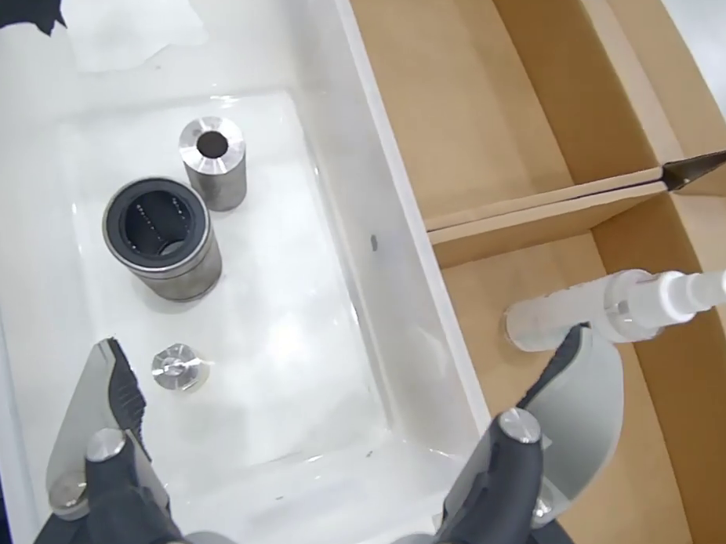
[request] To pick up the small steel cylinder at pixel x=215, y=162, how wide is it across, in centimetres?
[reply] 3.4
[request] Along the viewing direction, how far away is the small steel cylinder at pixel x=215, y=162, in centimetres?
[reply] 21.4
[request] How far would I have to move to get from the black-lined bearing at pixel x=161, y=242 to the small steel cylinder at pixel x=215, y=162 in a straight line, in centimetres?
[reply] 6.7
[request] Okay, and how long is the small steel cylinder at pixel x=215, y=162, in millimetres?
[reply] 58
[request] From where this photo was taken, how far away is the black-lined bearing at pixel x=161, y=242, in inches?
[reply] 9.6
